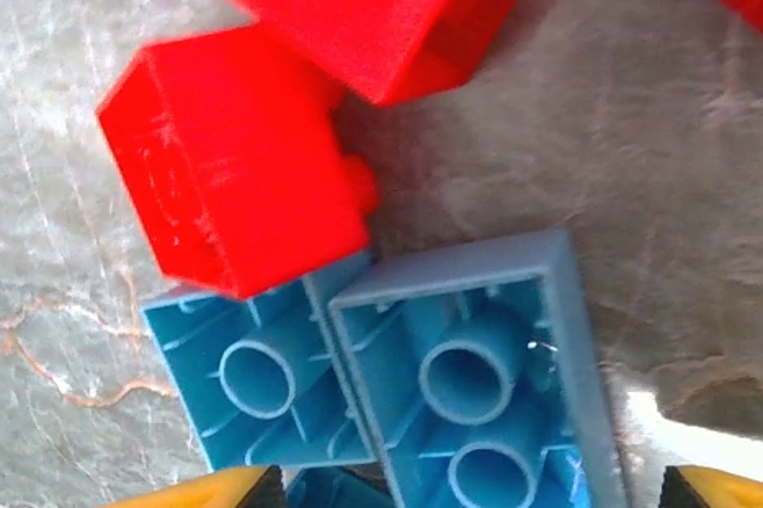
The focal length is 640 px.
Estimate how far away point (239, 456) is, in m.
0.11
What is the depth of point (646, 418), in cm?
10.8
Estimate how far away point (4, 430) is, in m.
0.16
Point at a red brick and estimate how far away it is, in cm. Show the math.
Pixel: (242, 180)
Edges: (190, 39), (290, 280)
Apparent span = sqrt((290 - 190)^2 + (280 - 39)^2) = 261 px
Real span ≈ 3.1 cm
Distance from the camera = focal length * real span / apparent span = 640 * 3.1 / 261 = 7.6 cm
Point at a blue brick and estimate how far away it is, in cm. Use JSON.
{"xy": [487, 422], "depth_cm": 9.5}
